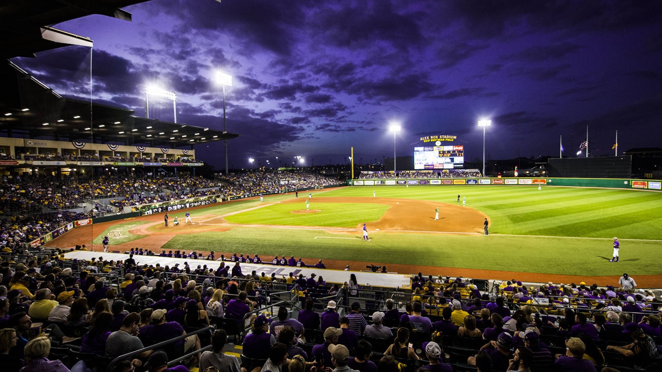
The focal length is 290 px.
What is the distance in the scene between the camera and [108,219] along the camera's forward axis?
1389 inches

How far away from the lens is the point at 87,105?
2614 centimetres

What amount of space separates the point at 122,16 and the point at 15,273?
8.45m

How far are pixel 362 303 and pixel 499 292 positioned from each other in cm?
575

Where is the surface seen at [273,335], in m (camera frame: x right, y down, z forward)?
(-0.98, 2.60, 5.14)

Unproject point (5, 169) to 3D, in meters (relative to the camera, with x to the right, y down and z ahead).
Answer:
(-40.94, -2.10, 39.10)

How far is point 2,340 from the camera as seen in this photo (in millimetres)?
3684

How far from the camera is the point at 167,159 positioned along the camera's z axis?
64.5 m

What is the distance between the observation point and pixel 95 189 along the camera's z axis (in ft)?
143

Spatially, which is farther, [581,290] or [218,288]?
[581,290]

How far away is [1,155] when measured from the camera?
35.3 metres

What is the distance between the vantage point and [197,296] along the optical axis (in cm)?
624

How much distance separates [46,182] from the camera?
40.3 metres

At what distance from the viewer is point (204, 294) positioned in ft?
29.5

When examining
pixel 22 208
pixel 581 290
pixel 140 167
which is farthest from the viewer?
pixel 140 167

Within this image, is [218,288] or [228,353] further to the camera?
[218,288]

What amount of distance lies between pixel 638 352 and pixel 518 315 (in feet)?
6.15

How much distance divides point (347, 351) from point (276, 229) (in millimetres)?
25199

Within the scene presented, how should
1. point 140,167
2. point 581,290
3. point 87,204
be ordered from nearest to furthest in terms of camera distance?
point 581,290 → point 87,204 → point 140,167

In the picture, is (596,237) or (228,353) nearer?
(228,353)

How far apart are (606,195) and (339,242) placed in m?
42.2

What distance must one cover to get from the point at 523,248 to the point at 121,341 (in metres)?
22.6

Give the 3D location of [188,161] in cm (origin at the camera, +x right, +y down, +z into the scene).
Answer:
(-3338, -587, 7026)
